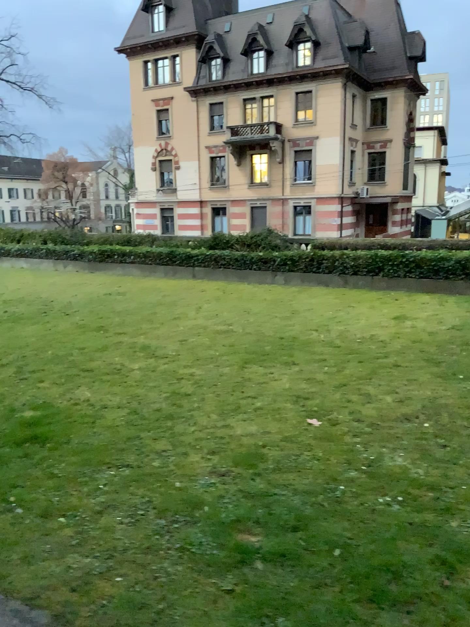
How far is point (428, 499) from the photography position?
8.87 feet

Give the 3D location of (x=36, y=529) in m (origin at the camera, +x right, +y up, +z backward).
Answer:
(-0.96, -1.08, -2.54)

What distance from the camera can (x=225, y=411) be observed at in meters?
3.95

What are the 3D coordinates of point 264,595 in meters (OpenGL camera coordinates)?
(0.12, -1.15, -2.07)

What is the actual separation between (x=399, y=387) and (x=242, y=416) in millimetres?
1400

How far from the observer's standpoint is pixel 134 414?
3.93m

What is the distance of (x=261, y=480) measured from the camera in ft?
9.64

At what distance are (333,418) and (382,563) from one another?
155 cm

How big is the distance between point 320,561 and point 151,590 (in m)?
0.72

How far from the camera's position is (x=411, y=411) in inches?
150

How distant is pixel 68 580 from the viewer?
217 cm

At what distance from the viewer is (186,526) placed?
2541 millimetres

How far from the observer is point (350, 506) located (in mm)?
2660

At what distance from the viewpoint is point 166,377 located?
4.70m

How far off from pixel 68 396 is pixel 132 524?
1923mm

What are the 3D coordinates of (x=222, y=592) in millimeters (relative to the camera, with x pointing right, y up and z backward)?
(-45, -1148, -2092)
